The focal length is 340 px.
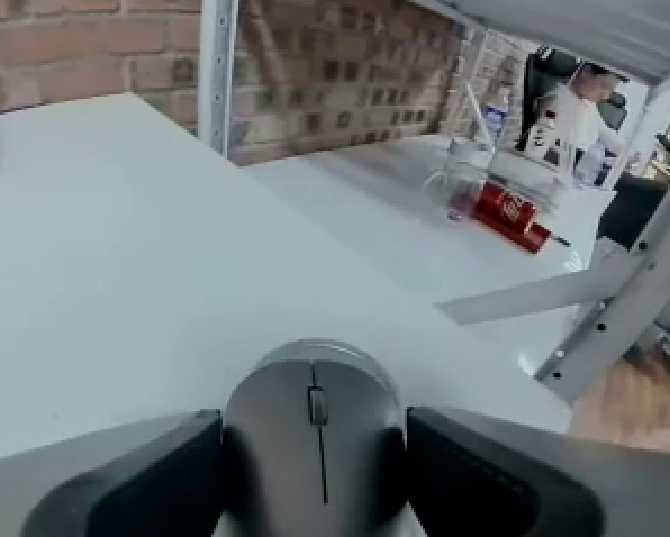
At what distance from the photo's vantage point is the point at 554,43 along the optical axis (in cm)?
76.0

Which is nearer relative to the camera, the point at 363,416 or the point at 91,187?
the point at 363,416

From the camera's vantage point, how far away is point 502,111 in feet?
2.915

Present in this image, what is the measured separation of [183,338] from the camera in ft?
0.461

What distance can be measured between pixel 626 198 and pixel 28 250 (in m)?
1.739

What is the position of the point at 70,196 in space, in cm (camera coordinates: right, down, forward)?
(-18.6, -4.9, 19.8)

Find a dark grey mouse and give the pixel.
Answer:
(324, 529)

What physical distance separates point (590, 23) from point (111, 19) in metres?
0.732

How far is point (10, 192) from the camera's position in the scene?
0.187m

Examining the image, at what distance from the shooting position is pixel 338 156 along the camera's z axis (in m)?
0.755

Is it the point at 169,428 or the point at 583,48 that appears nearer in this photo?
the point at 169,428

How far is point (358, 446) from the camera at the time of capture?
0.305 ft

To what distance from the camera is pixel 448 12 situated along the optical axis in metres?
0.757

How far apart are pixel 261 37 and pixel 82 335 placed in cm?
59.0

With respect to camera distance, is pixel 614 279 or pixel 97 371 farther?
pixel 614 279

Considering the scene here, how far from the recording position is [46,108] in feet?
1.055

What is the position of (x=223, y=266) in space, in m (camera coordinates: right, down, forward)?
(-0.061, -0.001, 0.180)

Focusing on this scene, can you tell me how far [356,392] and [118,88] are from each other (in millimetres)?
529
